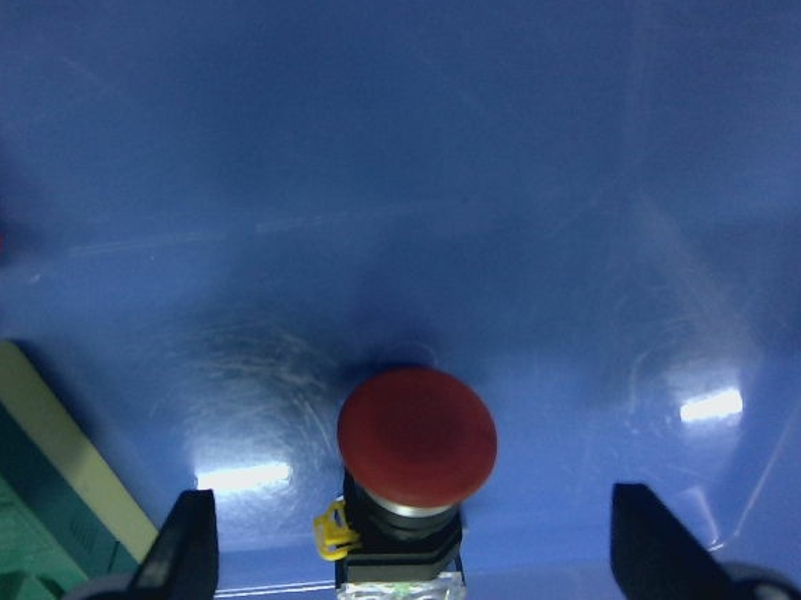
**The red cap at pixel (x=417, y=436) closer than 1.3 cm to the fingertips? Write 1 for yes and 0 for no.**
0

